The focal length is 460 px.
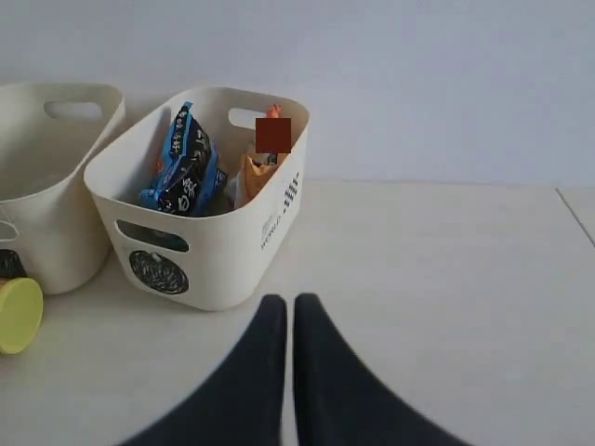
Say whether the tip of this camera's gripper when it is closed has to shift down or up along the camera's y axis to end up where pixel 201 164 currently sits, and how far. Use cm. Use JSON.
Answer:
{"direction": "up", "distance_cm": 7.5}

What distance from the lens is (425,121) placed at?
0.606m

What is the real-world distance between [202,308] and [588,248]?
46.7cm

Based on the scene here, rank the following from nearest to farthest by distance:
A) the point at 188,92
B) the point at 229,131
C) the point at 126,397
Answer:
the point at 126,397 < the point at 188,92 < the point at 229,131

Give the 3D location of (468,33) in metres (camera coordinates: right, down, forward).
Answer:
(0.197, -0.195, 0.529)

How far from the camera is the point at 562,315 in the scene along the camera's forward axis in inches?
19.17

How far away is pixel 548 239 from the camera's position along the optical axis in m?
0.578

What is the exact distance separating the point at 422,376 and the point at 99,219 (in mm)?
367

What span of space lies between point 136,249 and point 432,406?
311mm

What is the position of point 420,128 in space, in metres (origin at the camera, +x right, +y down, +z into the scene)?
(0.166, -0.100, 0.614)

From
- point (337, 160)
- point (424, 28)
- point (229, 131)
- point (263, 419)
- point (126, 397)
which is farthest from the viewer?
point (337, 160)

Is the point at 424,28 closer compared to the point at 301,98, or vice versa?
the point at 424,28

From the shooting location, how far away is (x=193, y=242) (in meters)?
0.409

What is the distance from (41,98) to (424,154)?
517mm

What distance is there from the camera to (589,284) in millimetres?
520

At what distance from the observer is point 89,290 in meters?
0.512

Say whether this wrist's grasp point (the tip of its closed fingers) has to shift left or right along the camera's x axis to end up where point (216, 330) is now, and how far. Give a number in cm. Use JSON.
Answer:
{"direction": "left", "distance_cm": 8.2}

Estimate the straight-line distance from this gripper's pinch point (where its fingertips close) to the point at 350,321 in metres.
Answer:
0.375

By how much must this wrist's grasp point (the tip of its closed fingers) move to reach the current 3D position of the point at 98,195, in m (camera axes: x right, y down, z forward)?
(-0.177, -0.039, 0.292)

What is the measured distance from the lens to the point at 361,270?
53.6cm

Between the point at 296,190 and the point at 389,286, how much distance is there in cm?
15.5

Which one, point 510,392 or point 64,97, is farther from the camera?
point 64,97

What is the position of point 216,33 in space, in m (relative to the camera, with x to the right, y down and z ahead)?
(-0.096, -0.203, 0.550)

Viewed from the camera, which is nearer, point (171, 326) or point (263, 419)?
point (263, 419)

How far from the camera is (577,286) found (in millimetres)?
518

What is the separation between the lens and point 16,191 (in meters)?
0.619

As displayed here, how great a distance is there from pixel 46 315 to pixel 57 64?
1.036ft
